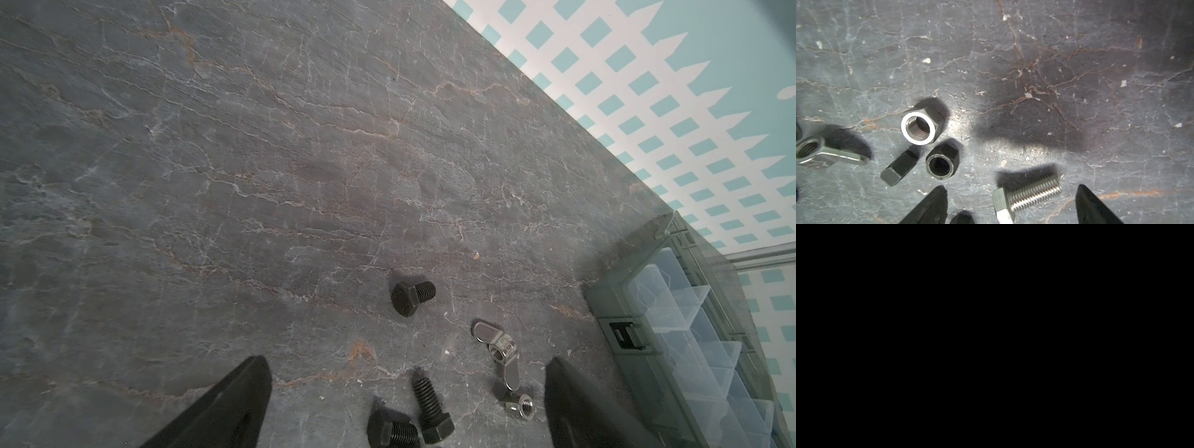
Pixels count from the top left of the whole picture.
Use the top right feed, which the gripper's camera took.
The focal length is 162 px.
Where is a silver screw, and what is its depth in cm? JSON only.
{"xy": [1028, 198], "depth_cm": 11.7}
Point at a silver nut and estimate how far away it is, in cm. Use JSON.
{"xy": [918, 128], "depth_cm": 11.3}
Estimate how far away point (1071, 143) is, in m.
0.122
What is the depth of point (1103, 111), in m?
0.114
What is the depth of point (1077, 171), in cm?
12.8
